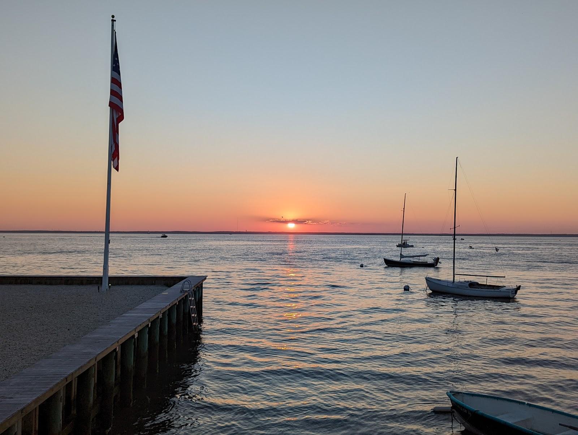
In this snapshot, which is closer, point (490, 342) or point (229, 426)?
point (229, 426)

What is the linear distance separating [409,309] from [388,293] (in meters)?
10.3

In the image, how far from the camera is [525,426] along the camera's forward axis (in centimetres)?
1161

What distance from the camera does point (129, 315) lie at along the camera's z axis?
16.4 meters

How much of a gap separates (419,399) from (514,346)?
11048 mm

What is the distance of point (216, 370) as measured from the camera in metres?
18.4

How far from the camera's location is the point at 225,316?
29.8 meters

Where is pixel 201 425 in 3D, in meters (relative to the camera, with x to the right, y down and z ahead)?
(-2.67, 6.35, 13.17)

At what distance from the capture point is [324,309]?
111 ft

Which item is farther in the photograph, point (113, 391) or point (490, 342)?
point (490, 342)

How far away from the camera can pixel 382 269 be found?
77.4 m

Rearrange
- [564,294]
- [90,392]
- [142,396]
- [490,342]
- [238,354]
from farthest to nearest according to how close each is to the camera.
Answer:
[564,294], [490,342], [238,354], [142,396], [90,392]

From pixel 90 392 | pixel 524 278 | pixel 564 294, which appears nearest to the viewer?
pixel 90 392

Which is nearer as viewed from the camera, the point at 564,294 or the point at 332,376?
the point at 332,376

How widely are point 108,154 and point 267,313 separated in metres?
16.3

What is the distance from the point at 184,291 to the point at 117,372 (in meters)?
8.93

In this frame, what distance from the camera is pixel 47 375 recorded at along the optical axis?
31.4 ft

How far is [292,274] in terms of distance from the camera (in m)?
65.3

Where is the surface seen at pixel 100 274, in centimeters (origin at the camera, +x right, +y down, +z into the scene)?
(-2483, 759, 5712)

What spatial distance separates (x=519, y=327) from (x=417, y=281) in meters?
30.9

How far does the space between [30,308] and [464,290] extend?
126 ft

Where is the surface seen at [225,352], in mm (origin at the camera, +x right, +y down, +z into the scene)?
(-3085, 6592, 21047)

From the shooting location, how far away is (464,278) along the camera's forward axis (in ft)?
217
